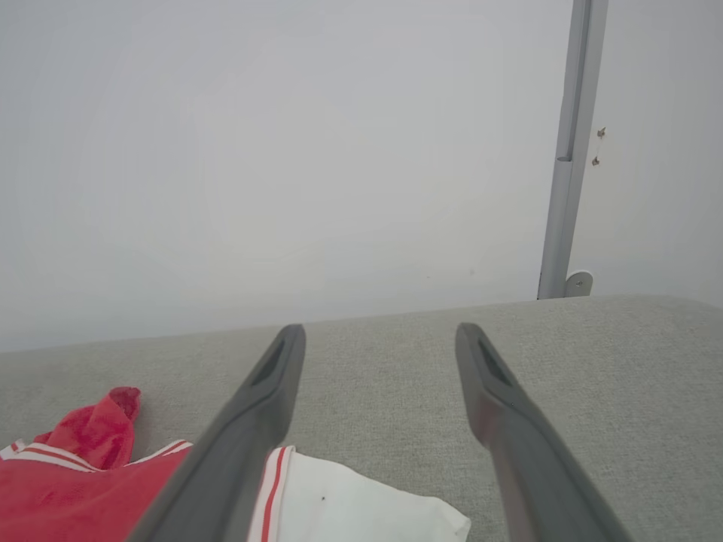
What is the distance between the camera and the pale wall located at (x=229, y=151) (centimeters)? 46.6 centimeters
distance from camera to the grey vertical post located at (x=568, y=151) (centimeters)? 51.8 centimeters
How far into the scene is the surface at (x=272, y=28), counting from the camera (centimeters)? 40.3 centimeters
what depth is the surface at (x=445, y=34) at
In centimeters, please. 40.9 centimeters
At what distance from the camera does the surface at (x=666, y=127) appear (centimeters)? 50.2 centimeters
